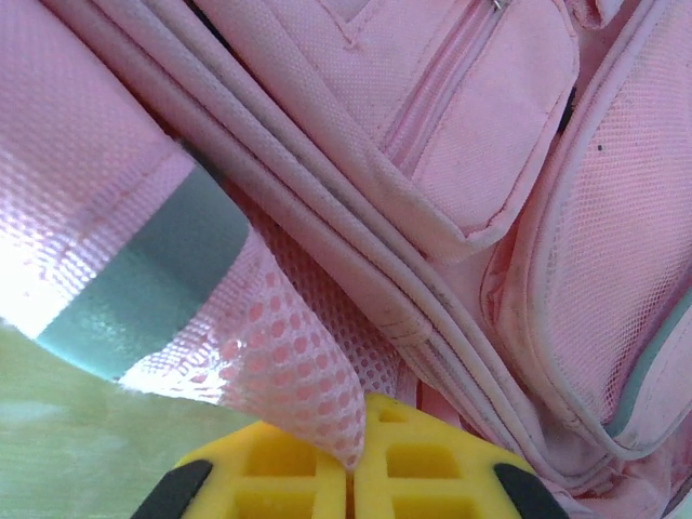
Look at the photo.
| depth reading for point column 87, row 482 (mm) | 149 |
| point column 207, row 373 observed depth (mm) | 58 |
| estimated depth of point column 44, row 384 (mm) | 141 |
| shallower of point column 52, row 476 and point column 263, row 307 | point column 263, row 307 |
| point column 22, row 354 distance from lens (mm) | 138 |
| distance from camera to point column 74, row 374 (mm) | 146 |
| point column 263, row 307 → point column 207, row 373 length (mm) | 12 |
